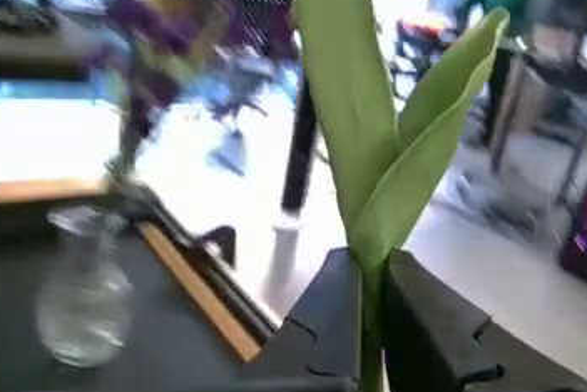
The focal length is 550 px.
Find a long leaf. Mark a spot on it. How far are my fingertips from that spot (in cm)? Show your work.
Where the fingertips would meet: at (384, 277), depth ≈ 10.9 cm
Long leaf: at (335, 14), depth ≈ 11.0 cm
Forward = object depth - fingertip depth = 11.0 - 10.9 = 0.1 cm
Right of the fingertips ≈ -1.0 cm
Down from the fingertips ≈ -5.3 cm
Distance = √(forward² + right² + down²) = √(0.1² + (-1.0)² + (-5.3)²) = 5.4 cm
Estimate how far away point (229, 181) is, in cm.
320.2
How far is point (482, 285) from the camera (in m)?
2.724
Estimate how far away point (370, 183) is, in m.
0.108
